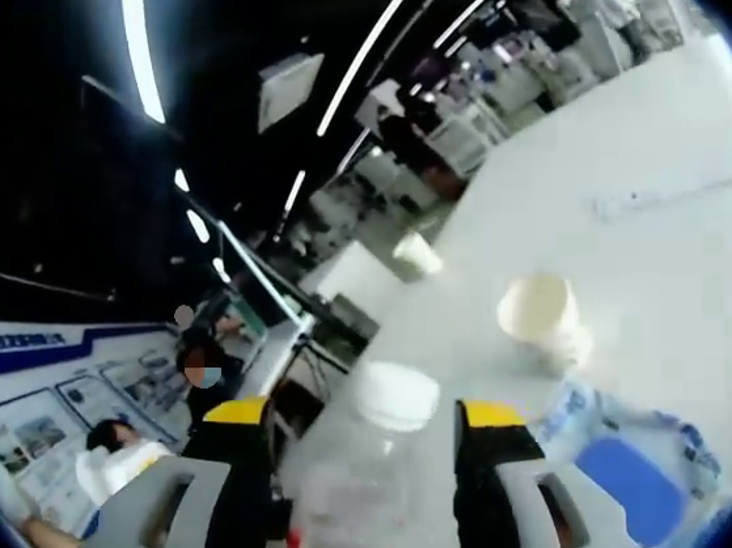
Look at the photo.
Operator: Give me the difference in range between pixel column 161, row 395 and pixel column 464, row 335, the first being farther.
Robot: 1850 mm
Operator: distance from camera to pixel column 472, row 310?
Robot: 388 mm
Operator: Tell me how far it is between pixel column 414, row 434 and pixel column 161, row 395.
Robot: 3205 mm
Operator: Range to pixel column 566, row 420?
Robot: 147 mm
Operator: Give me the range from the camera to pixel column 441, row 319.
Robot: 437 mm
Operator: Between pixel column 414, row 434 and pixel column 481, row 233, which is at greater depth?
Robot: pixel column 481, row 233
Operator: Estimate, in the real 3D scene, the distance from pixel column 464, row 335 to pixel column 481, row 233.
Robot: 260 mm
